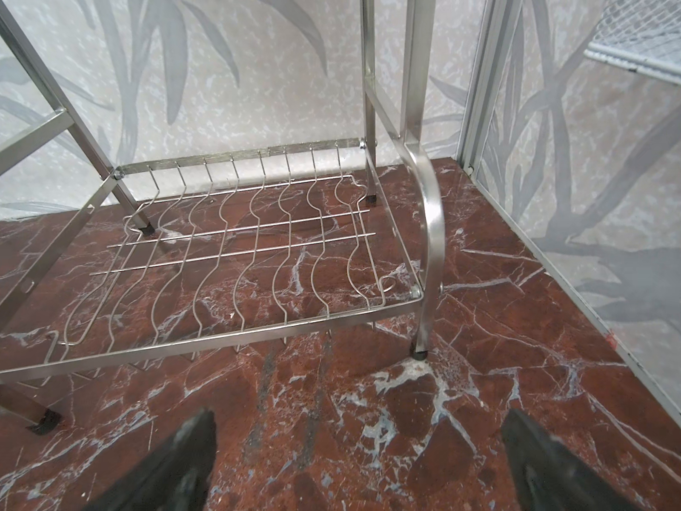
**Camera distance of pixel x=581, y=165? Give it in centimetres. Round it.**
31cm.

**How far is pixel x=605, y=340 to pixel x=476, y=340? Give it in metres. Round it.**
0.12m.

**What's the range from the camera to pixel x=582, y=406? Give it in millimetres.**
214mm.

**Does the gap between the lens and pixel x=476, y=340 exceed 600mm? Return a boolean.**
False

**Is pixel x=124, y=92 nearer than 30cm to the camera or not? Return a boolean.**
False

